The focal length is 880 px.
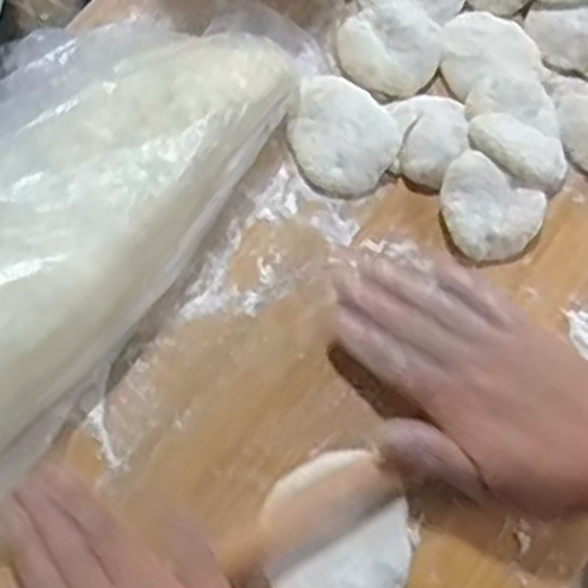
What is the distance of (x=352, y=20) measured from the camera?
57.3cm

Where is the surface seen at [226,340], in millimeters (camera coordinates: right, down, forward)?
(-40, 27, 515)

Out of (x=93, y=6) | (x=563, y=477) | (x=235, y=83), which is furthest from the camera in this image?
(x=93, y=6)

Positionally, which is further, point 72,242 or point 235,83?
point 235,83

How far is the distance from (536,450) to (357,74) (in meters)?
0.25

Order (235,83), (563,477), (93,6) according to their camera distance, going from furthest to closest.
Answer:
1. (93,6)
2. (235,83)
3. (563,477)

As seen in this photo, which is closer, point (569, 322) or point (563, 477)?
point (563, 477)

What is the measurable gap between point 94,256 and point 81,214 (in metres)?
0.02

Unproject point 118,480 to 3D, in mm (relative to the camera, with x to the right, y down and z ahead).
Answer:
(-96, 102, 486)

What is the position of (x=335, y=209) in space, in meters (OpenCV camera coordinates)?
(0.025, -0.052, 0.545)

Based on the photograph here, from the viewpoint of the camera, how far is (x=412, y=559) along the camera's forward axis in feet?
1.61

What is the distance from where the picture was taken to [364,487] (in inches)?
19.17

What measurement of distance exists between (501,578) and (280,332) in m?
0.18

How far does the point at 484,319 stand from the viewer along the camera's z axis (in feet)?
1.62

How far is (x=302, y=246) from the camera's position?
1.764 ft

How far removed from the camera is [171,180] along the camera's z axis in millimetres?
474

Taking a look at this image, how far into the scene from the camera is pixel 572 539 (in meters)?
0.50

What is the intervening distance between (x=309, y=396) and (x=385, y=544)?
0.09 m

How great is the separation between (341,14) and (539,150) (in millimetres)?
155

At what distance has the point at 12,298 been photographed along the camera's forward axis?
442mm

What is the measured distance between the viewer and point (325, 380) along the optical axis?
512mm

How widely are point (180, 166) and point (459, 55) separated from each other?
8.03 inches

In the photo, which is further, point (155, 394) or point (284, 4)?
point (284, 4)
